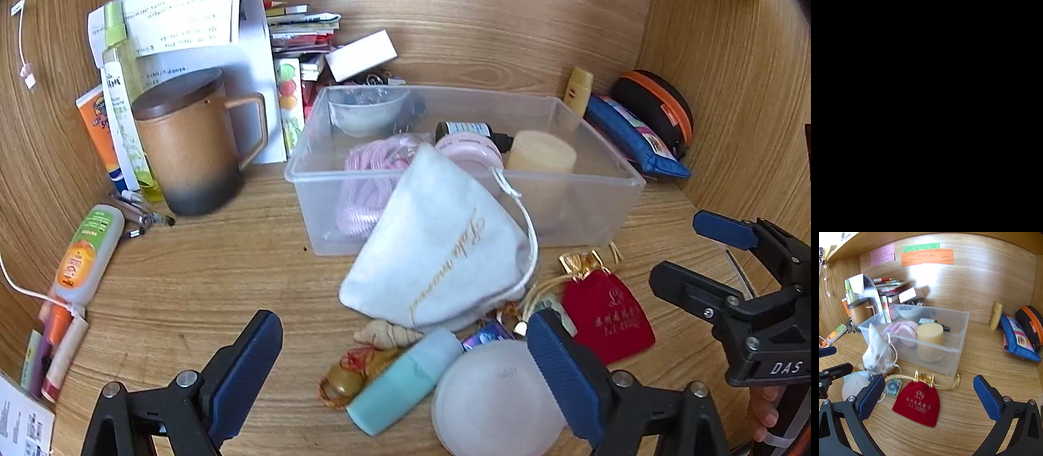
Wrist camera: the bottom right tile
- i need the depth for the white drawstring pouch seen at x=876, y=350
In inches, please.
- That's 6.7 in.
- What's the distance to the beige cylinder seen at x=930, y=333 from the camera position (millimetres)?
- It's about 200 mm away.
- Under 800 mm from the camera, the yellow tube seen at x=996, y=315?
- Yes
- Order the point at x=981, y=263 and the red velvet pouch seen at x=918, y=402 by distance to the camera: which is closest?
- The red velvet pouch seen at x=918, y=402, by the look of it.
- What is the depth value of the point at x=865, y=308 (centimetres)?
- I'd estimate 30.7 cm.
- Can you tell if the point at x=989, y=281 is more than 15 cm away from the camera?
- Yes
